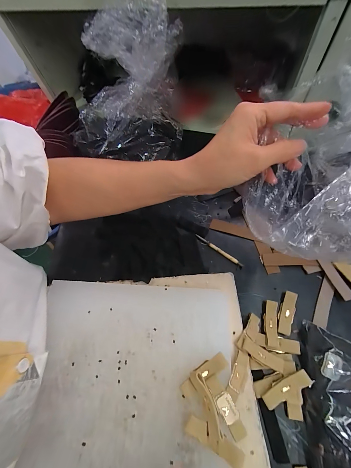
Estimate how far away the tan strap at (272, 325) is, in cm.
28.9
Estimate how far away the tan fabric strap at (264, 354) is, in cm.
26.5
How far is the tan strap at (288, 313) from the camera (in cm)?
29.6
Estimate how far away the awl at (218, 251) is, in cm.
35.0
